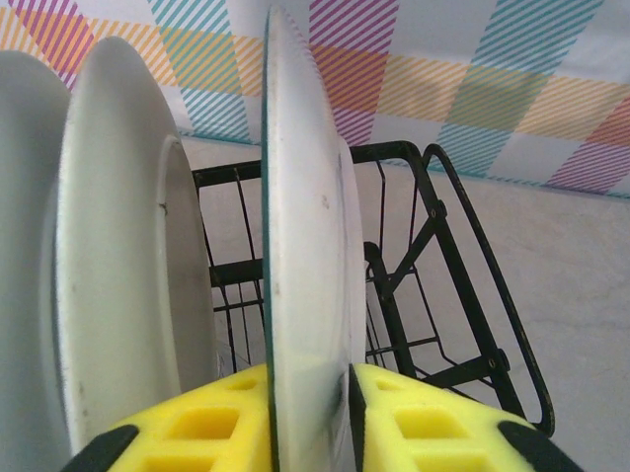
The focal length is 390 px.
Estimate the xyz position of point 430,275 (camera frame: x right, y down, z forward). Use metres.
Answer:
(0.144, 0.050, 0.486)

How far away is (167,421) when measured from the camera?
65mm

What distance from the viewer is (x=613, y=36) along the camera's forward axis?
369 millimetres

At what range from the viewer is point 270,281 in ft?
0.219

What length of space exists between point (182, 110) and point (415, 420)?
0.565 m

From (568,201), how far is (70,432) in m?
0.621

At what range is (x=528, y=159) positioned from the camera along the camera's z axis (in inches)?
20.83

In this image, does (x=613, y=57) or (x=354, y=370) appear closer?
(x=354, y=370)

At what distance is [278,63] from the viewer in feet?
0.268

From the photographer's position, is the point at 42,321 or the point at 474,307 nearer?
the point at 42,321

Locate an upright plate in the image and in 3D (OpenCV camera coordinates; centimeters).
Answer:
(305,226), at (-0.2, -0.2, 7.5)

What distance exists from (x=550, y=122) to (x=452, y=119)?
114mm

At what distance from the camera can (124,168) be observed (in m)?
0.091

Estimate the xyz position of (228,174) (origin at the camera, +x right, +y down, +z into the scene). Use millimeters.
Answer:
(-57, -41, 255)

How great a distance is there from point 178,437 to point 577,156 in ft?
1.952

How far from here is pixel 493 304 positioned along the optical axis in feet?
1.546

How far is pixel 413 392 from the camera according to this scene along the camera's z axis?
7.4cm

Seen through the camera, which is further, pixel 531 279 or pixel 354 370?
pixel 531 279
